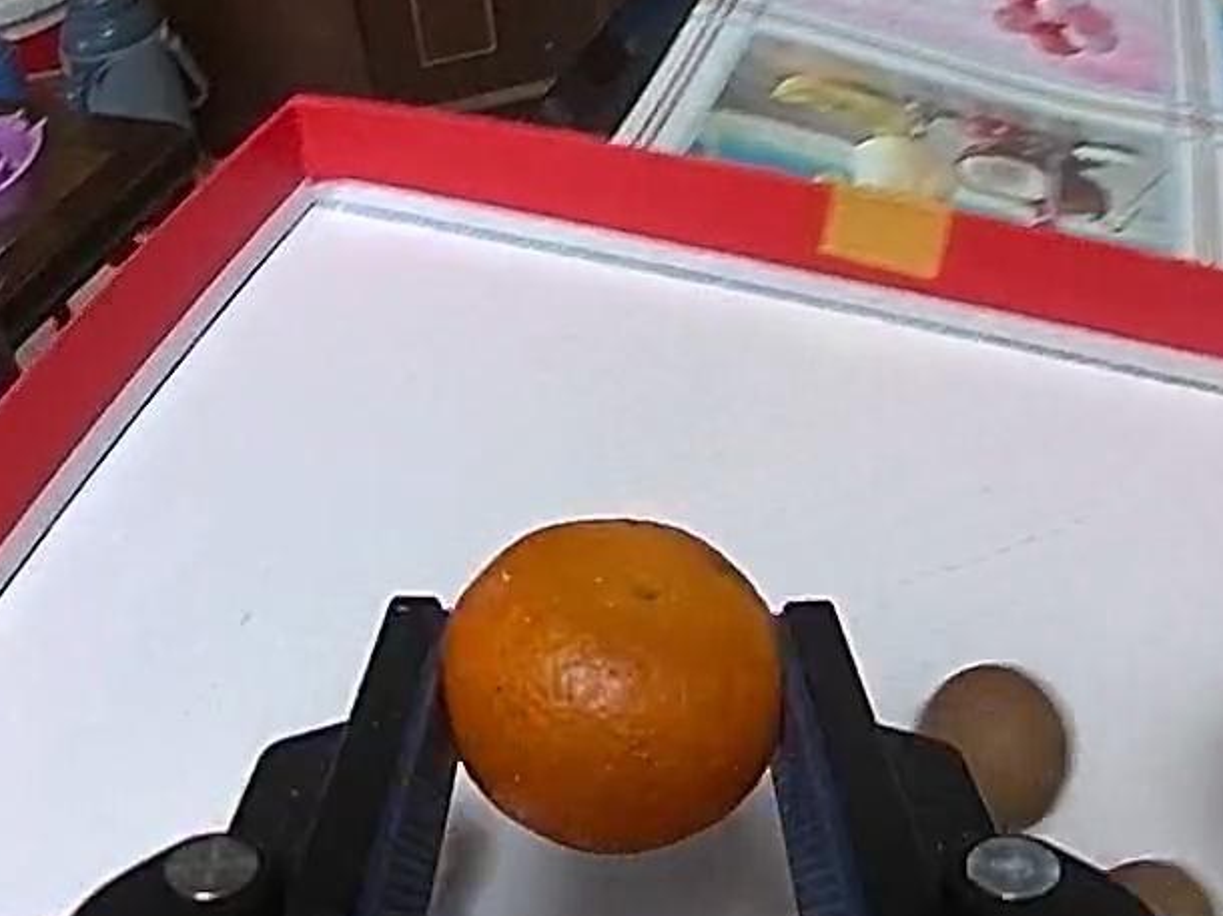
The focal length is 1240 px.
If a pan meant to centre the red-rimmed white tray at x=408, y=337 went the wrong way, which edge of the view would the red-rimmed white tray at x=408, y=337 drift toward, left or right?
[1] left [2] right
1
Should the operator aim the camera further left or right to frame the small brown fruit at x=999, y=716 in the middle?
[1] left [2] right
2
Which would a vertical shutter slit moving right-to-left across the frame expose first, the orange at x=608, y=672 or the small brown fruit at x=999, y=716?
[1] the small brown fruit [2] the orange
1
